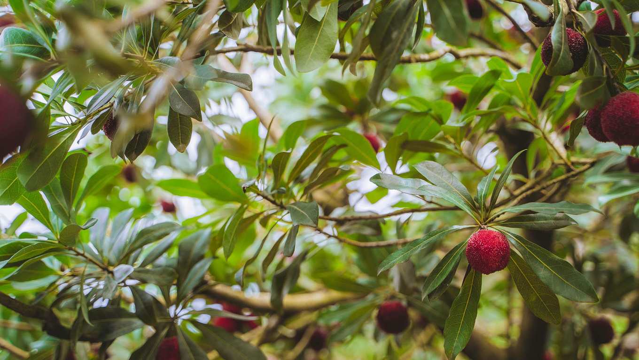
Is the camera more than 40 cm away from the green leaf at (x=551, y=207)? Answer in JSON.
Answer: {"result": false}
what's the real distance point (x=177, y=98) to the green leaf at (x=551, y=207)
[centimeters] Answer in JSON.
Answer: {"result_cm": 23.6}
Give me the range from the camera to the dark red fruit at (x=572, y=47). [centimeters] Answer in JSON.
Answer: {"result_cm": 24.9}
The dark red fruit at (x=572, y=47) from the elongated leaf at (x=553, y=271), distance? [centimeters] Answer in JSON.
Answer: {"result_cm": 13.0}
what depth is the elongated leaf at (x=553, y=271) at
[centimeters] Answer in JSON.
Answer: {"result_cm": 27.6}
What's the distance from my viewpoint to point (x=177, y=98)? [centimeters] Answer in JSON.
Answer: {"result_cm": 27.6}
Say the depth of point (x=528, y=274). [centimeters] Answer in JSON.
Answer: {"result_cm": 29.2}
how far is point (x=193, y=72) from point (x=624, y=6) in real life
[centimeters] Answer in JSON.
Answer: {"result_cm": 25.4}
